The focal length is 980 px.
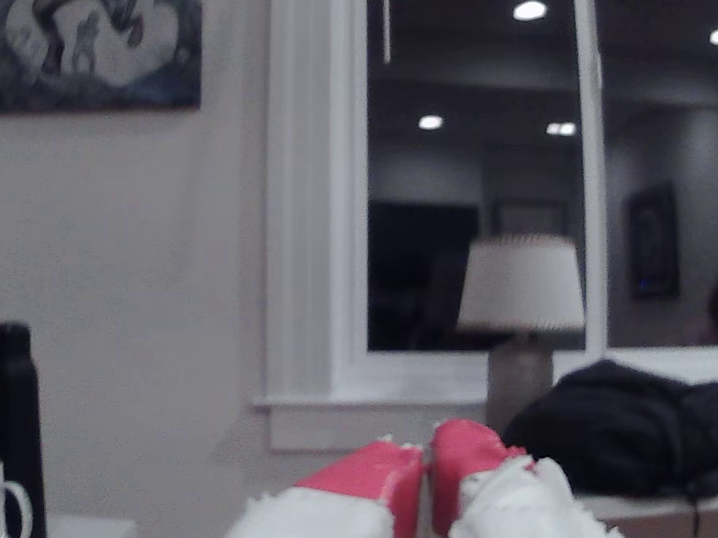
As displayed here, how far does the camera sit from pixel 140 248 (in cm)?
139.3

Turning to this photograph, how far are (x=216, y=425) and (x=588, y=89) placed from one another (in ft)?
2.60

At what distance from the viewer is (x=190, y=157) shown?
1.41 m

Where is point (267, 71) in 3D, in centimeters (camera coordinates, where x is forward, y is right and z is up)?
(142.2, -13.6, 29.5)

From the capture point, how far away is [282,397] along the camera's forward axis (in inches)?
55.13

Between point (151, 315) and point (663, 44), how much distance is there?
3.119 feet

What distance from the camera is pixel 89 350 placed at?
1.38m

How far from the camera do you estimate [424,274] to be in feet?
4.79

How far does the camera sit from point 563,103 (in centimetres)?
151.0

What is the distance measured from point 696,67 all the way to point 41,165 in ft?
3.56

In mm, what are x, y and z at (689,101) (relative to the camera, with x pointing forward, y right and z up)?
(1541, 561, 284)

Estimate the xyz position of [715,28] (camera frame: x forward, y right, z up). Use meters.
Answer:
(1.558, 0.629, 0.423)

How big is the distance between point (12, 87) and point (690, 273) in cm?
112.0

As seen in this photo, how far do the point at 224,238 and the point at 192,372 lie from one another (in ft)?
0.66

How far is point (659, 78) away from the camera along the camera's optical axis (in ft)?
5.04

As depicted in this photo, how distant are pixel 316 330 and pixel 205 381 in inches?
7.03

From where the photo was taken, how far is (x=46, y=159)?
54.26 inches

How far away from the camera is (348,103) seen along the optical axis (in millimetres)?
1425
